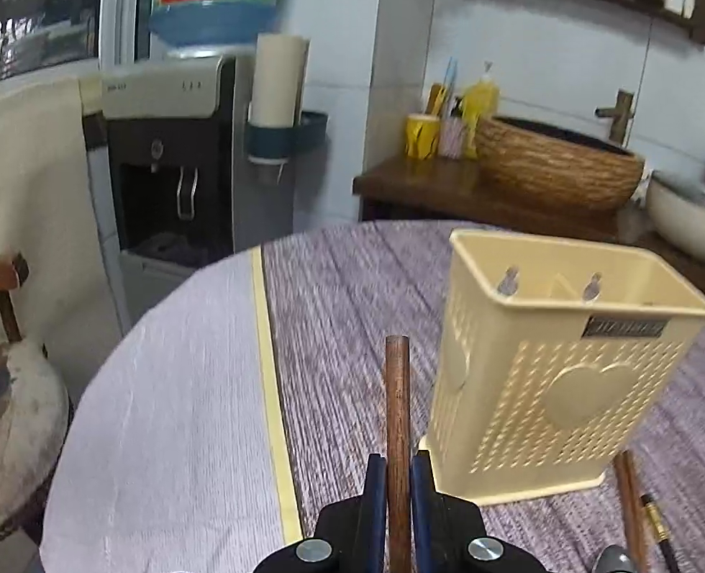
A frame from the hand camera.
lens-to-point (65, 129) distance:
71.1 cm
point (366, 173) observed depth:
91.6 cm
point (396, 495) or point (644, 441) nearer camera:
point (396, 495)
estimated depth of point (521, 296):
24.0 cm
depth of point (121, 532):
21.1 cm
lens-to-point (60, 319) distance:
79.6 cm
